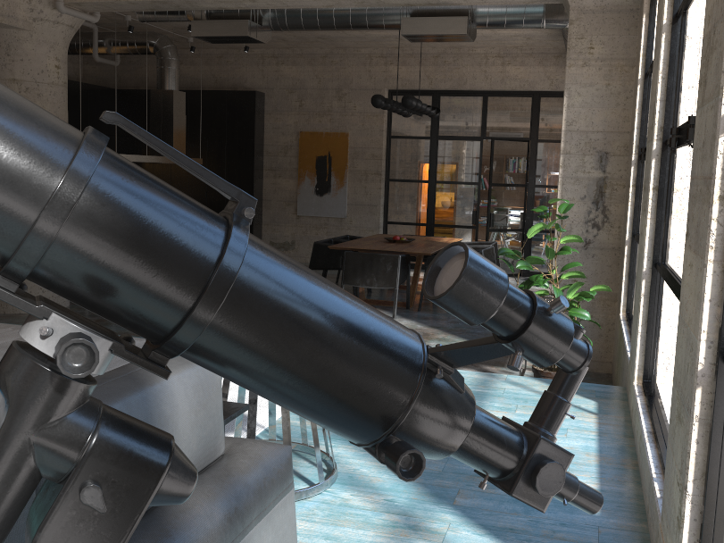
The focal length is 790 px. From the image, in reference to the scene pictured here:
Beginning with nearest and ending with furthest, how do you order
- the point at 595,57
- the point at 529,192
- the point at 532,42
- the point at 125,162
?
the point at 125,162
the point at 595,57
the point at 532,42
the point at 529,192

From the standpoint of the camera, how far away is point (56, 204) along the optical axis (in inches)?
17.8

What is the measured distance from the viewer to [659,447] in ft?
10.2

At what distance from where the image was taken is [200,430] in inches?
85.3

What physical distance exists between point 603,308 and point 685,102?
12.5 ft

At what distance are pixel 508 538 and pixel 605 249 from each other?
457 cm

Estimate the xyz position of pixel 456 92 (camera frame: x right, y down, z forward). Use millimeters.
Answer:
(1619, -3061, 13517)

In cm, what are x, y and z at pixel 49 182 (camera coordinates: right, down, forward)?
(-18, -5, 45)

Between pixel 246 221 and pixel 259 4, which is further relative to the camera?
pixel 259 4

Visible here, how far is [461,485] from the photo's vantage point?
317 cm

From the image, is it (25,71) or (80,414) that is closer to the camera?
(80,414)

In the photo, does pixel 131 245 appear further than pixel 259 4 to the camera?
No

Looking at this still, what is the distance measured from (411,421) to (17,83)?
891 cm

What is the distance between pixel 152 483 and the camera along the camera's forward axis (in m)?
0.52

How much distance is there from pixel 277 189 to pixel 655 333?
11.1 meters

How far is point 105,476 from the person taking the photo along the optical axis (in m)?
0.51

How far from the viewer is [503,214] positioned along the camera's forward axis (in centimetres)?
1323

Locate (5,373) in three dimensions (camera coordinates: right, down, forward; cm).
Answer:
(-22, 6, 49)

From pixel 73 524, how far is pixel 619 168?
677cm

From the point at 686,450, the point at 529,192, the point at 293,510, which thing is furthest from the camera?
the point at 529,192

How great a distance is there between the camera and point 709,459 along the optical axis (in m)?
1.96

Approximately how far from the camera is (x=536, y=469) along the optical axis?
2.11ft

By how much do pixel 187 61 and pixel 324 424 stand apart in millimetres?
14941
